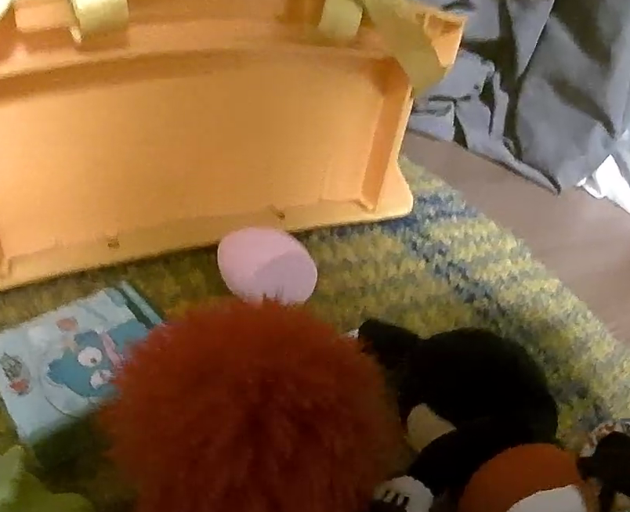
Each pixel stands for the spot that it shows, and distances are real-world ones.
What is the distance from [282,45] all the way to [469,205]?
0.218 meters

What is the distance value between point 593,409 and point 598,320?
0.278ft

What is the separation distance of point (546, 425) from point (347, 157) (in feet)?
0.611

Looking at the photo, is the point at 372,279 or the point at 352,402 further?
the point at 372,279

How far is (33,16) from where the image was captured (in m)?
0.138

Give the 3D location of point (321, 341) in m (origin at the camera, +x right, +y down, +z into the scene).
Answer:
(0.001, 0.017, 0.097)

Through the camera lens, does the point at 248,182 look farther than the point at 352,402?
Yes

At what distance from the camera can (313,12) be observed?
195 mm

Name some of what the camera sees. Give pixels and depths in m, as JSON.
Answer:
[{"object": "blue picture card", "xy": [65, 365], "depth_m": 0.146}, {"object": "black mouse plush", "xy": [480, 404], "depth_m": 0.145}, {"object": "fluffy red pom-pom toy", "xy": [253, 435], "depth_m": 0.079}, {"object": "orange crate", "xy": [167, 138], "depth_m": 0.212}]

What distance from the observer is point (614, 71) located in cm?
38.5

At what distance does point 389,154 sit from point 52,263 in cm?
19.4

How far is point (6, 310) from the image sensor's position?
19.3 centimetres

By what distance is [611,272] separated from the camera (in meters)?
0.357

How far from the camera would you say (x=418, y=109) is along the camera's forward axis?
492mm

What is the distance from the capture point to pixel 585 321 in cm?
27.6

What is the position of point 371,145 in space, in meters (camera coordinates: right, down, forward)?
(0.034, -0.066, 0.279)

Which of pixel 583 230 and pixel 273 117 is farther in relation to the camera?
pixel 583 230

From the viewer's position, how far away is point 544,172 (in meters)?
0.466
